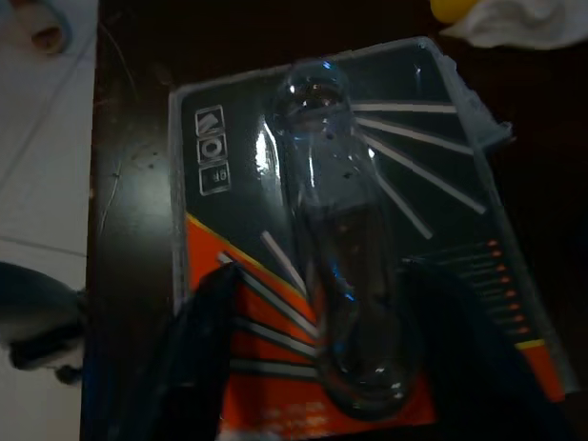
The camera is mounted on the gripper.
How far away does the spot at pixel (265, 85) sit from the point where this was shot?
13.5 centimetres
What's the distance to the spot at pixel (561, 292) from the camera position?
11.2 centimetres
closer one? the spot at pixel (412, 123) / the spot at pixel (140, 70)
The spot at pixel (412, 123)
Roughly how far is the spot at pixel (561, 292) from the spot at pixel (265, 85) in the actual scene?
11.3 centimetres
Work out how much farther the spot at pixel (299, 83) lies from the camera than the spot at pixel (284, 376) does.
2.5 centimetres
